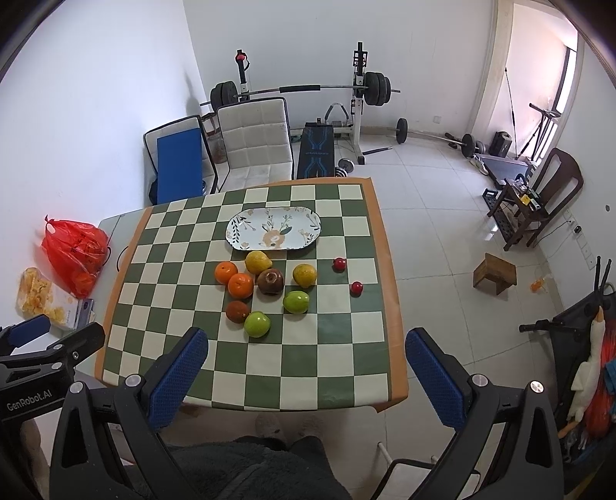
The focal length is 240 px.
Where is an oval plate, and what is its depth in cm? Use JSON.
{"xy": [274, 228], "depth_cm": 69.0}
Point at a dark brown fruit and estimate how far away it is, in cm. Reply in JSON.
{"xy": [270, 282], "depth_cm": 55.1}
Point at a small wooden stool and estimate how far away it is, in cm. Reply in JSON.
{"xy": [495, 269], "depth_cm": 112.7}
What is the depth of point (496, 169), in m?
1.879
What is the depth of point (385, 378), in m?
0.462
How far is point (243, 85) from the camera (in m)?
1.560
